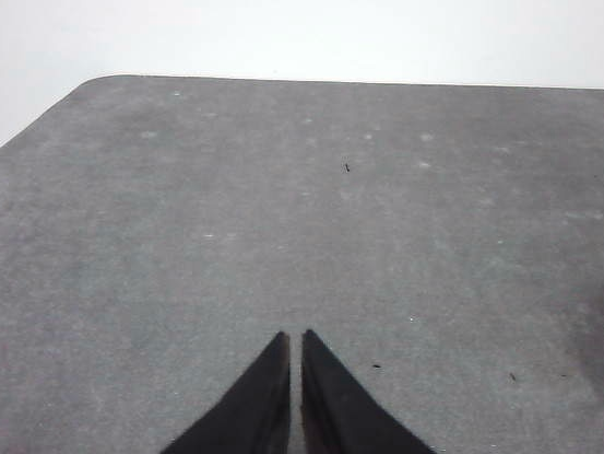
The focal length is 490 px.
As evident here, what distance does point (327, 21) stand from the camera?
2.193 feet

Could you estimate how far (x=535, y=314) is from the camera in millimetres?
312

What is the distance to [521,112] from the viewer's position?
24.65 inches

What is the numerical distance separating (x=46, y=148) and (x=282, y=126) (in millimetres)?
247

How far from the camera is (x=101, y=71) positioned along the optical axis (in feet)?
2.307

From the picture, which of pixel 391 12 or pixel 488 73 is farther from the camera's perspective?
pixel 488 73

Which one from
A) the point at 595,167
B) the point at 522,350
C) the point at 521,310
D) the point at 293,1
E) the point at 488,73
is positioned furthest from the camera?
the point at 488,73

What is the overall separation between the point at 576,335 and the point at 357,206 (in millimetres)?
187

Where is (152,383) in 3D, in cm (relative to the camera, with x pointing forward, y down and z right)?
(26.0, 8.2, -7.8)

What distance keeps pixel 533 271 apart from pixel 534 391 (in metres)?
0.110

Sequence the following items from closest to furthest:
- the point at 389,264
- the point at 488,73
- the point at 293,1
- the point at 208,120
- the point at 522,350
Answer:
the point at 522,350, the point at 389,264, the point at 208,120, the point at 293,1, the point at 488,73

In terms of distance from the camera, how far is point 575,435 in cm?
24.0

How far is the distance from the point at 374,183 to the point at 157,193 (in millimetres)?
193

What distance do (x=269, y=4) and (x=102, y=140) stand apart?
0.298 metres

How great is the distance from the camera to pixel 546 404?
0.838 feet

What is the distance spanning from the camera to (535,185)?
1.511 ft

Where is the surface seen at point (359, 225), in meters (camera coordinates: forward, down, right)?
(0.393, -0.001, 0.046)

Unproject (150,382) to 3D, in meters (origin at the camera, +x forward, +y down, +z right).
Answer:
(0.261, 0.082, -0.080)

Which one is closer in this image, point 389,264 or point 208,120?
point 389,264

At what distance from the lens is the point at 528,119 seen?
604 mm

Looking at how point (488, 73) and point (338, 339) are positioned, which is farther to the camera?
point (488, 73)

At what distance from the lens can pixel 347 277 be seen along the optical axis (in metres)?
0.339

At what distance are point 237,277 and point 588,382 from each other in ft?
0.701
